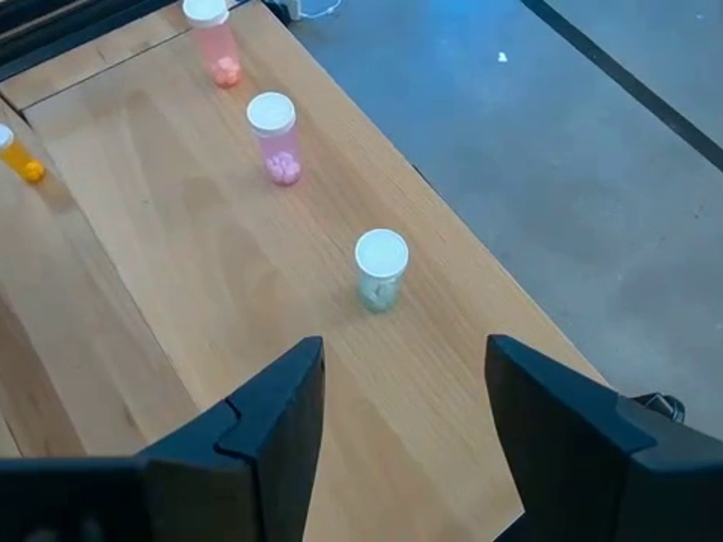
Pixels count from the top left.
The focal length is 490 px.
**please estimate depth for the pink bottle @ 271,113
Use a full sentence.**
The range from the camera to the pink bottle @ 271,113 is 27.2 cm.

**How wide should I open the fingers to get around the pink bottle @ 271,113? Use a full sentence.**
For the pink bottle @ 271,113, the width is 2.2 cm.

